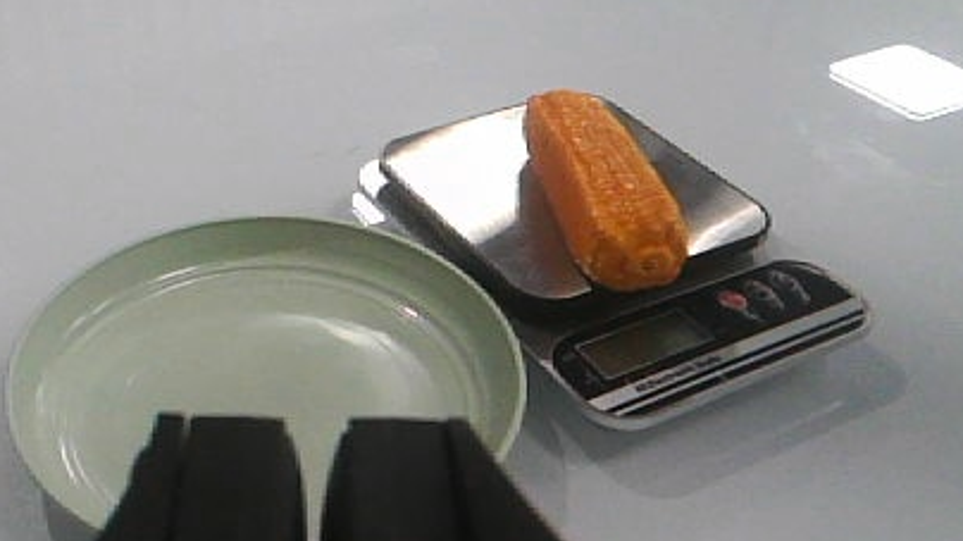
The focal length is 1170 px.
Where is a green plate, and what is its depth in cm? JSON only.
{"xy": [151, 377], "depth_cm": 47.7}
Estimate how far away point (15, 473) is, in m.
0.446
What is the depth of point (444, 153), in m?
0.564
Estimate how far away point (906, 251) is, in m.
0.566
